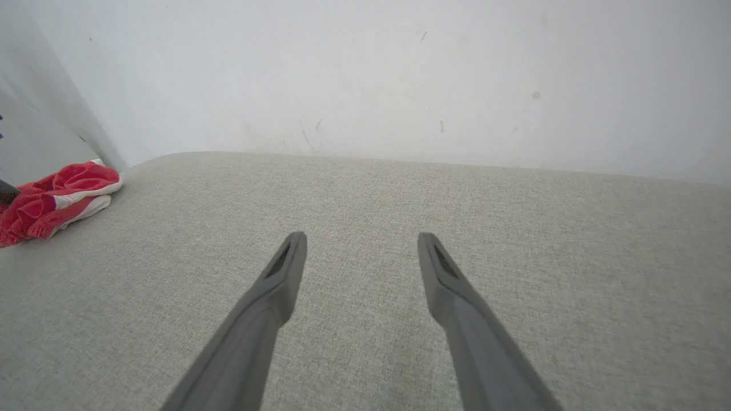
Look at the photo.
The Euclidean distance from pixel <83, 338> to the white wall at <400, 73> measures 439 mm.
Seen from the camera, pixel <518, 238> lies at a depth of 199 mm.
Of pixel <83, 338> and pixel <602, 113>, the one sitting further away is pixel <602, 113>.
